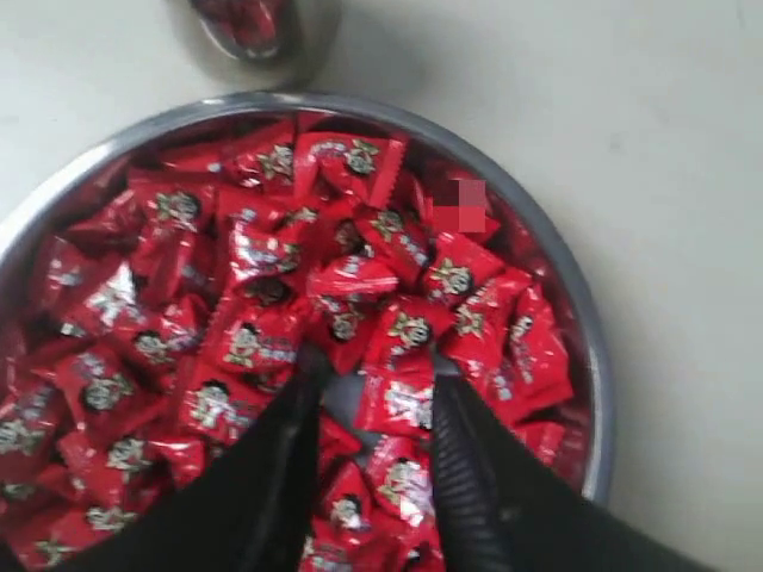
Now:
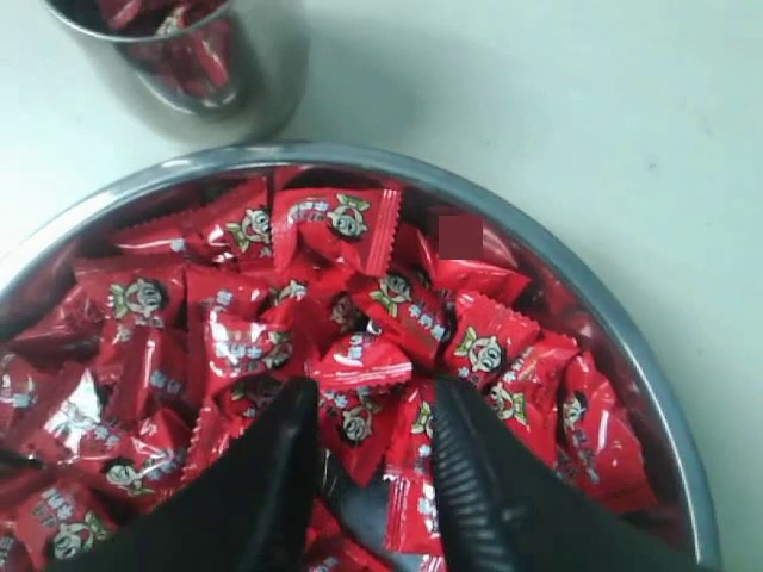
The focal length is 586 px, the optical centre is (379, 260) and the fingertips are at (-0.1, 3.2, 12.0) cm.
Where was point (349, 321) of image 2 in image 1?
[349, 243]
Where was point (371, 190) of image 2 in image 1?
[381, 139]
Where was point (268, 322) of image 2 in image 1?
[283, 237]
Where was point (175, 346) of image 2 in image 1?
[205, 247]
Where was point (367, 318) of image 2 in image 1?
[365, 242]
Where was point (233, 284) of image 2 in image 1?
[256, 204]
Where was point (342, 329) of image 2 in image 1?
[343, 249]
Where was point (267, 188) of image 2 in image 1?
[294, 129]
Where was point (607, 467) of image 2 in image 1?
[539, 370]
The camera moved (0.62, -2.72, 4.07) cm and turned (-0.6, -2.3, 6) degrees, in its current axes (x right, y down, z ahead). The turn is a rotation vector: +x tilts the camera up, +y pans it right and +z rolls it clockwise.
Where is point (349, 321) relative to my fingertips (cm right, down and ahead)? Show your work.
Match in image 1: (349, 243)
Lens distortion: small
Corrected for the turn = (349, 243) rotated by (0.6, 2.3, -6) degrees = (371, 239)
Disparity in y = 239 - 321 = -82 px
Pixels from centre = 239 - 260 = -21 px
Depth = (focal length · move down - pixels from centre · move ahead) / disparity = (586 · (-2.72) - (-21) · 4.07) / (-82) = (-1593.92 - (-85.47)) / (-82) = -1508.45 / (-82) = 18.4 cm
Right of the camera = (x - centre x) · depth / focal length = (349 - 379) · 18.4 / 586 = -0.9 cm
Down from the camera = (y - centre y) · depth / focal length = (321 - 260) · 18.4 / 586 = 1.9 cm
Offset = (right, down, depth) - fingertips = (-0.9, 1.9, 18.4) - (-0.1, 3.2, 12.0) = (-0.8, -1.3, 6.4) cm
Would the fingertips close on that exact spot? no
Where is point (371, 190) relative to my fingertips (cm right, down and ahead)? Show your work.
Match in image 1: (381, 139)
Lens distortion: small
Corrected for the turn = (381, 139) rotated by (0.6, 2.3, -6) degrees = (392, 132)
Disparity in y = 132 - 190 = -58 px
Pixels from centre = 132 - 260 = -128 px
Depth = (focal length · move down - pixels from centre · move ahead) / disparity = (586 · (-2.72) - (-128) · 4.07) / (-58) = (-1593.92 - (-520.96)) / (-58) = -1072.96 / (-58) = 18.5 cm
Right of the camera = (x - centre x) · depth / focal length = (371 - 379) · 18.5 / 586 = -0.3 cm
Down from the camera = (y - centre y) · depth / focal length = (190 - 260) · 18.5 / 586 = -2.2 cm
Offset = (right, down, depth) - fingertips = (-0.3, -2.2, 18.5) - (-0.1, 3.2, 12.0) = (-0.2, -5.4, 6.5) cm
Would the fingertips close on that exact spot? no
